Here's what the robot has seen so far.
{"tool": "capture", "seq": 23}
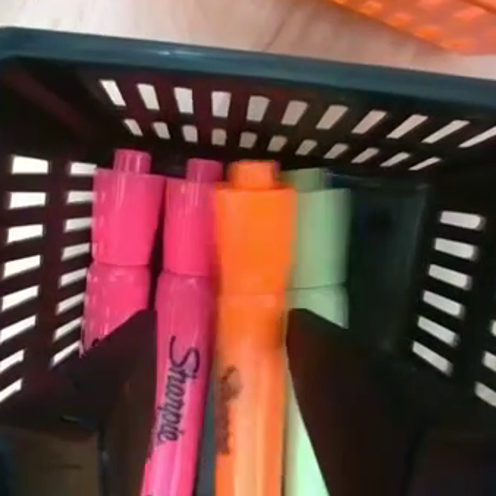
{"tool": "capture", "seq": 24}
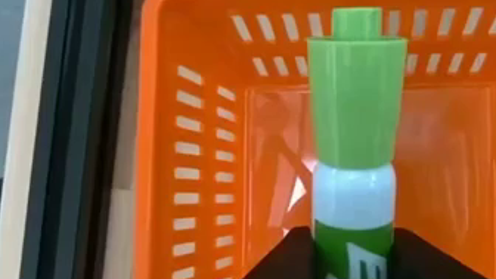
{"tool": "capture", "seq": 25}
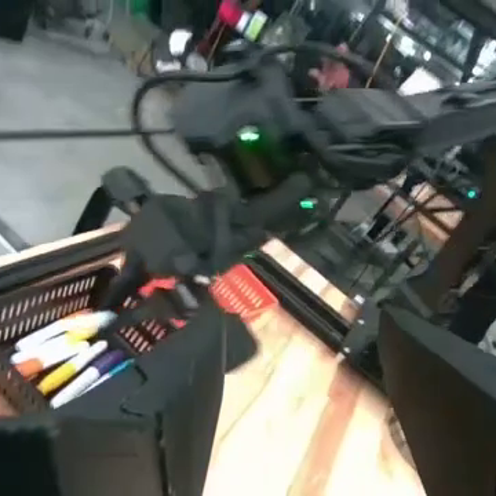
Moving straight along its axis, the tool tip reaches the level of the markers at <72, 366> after 232 mm.
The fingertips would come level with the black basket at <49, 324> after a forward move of 269 mm.
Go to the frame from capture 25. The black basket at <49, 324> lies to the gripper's left.
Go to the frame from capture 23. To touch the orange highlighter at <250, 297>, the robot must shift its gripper 4 mm right, 12 mm up and 6 mm back.
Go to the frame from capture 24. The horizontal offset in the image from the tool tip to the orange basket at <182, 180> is 45 mm left.
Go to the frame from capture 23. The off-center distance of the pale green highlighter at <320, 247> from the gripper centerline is 20 mm right.
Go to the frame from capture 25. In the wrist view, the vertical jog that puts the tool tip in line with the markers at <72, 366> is 169 mm down.
